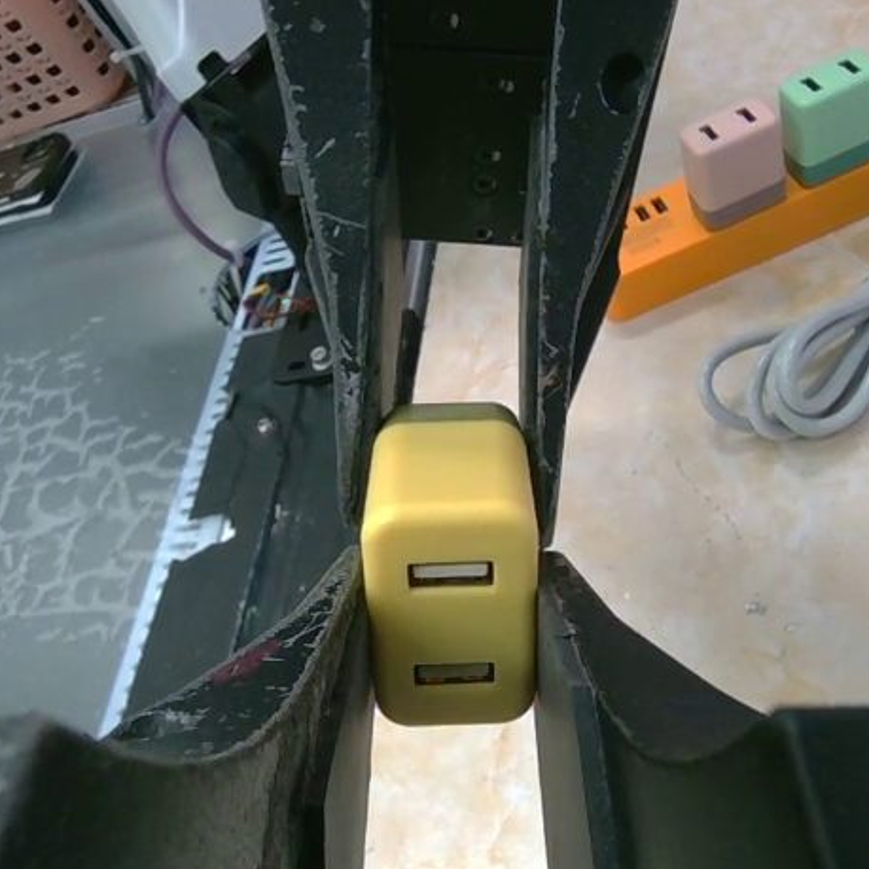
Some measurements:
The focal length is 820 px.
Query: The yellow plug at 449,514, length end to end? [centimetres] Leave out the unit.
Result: 5.3
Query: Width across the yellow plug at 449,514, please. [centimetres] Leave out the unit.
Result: 2.5
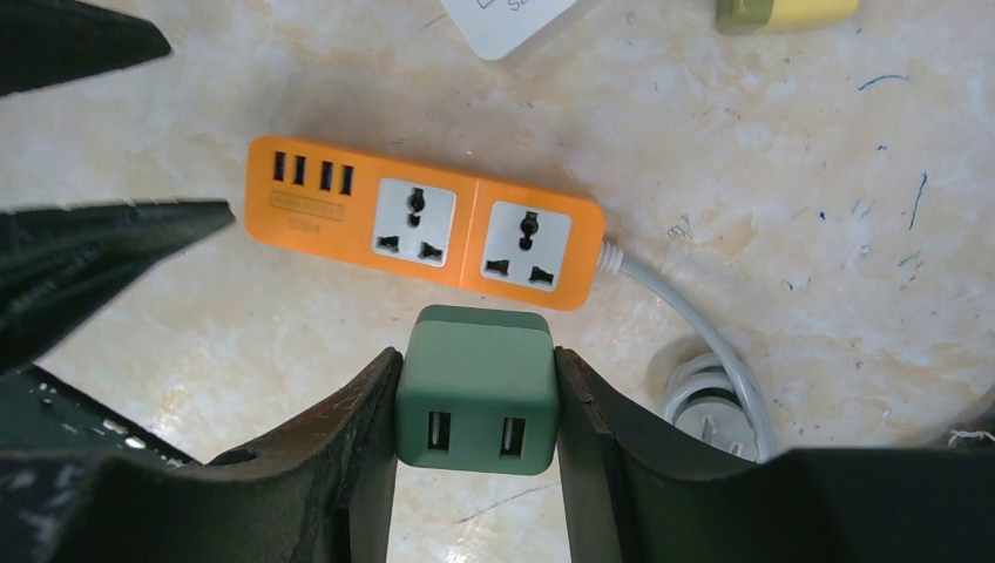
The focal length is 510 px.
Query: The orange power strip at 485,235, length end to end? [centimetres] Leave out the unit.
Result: 15.7
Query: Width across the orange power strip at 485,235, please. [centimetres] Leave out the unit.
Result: 4.8
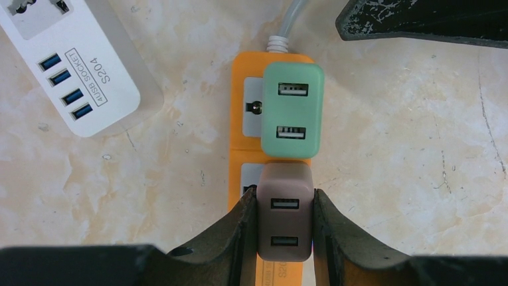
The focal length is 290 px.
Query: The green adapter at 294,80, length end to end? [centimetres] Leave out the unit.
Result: 3.9
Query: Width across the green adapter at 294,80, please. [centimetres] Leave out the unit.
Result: 2.5
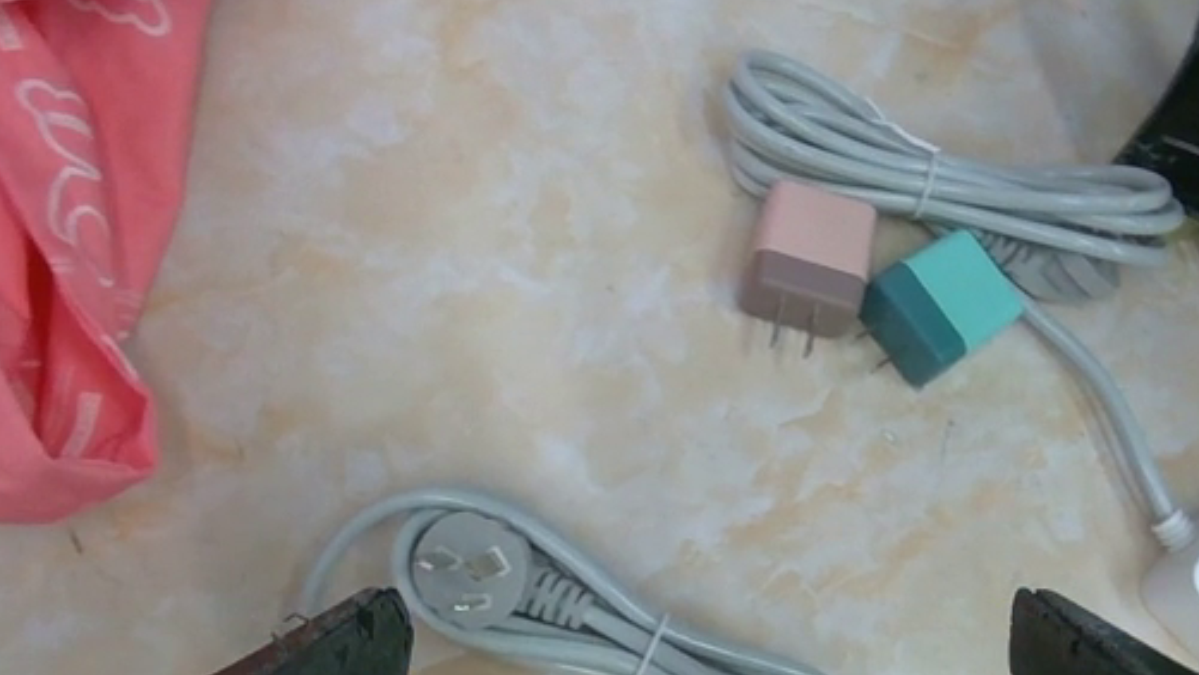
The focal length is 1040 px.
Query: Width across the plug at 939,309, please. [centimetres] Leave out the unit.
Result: 5.0
